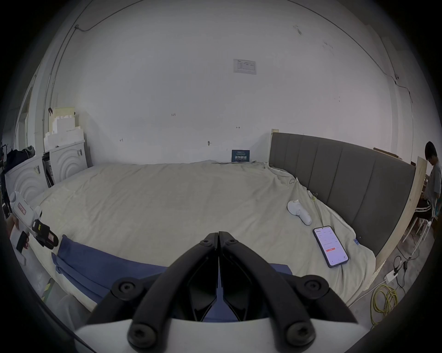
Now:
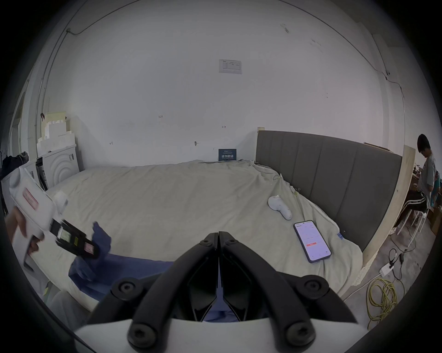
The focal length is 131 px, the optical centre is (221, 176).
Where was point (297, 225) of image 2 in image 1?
[316, 230]
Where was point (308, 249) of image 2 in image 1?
[327, 254]
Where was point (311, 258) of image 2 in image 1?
[331, 263]
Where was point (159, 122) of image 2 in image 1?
[172, 120]
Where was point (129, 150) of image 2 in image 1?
[139, 148]
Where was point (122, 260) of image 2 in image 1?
[137, 267]
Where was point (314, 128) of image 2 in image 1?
[326, 132]
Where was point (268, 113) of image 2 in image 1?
[282, 115]
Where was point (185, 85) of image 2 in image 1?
[199, 83]
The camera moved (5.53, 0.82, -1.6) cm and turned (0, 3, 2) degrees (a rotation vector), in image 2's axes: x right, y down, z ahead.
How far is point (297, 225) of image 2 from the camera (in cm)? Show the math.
Match in image 1: (316, 230)
Lens distortion: too large to triangulate
Estimated depth ~ 38.5 cm
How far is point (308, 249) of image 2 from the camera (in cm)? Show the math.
Match in image 1: (327, 254)
Lens distortion: too large to triangulate
Estimated depth ~ 28.4 cm
